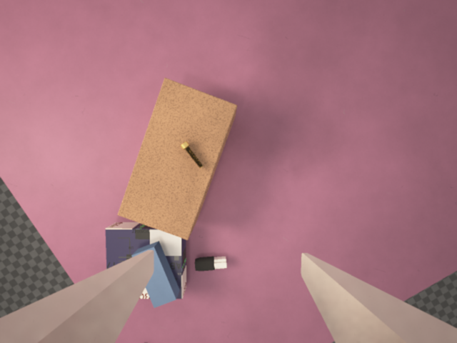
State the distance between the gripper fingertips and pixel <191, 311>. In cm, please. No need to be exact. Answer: approx. 19 cm
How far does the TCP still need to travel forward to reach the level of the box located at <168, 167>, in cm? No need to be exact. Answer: approx. 7 cm
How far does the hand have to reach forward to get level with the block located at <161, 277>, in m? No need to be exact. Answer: approx. 0.08 m
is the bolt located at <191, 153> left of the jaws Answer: yes
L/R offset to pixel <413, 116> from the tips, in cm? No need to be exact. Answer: right: 23 cm
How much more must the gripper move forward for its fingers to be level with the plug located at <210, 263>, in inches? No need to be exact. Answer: approx. 4 in
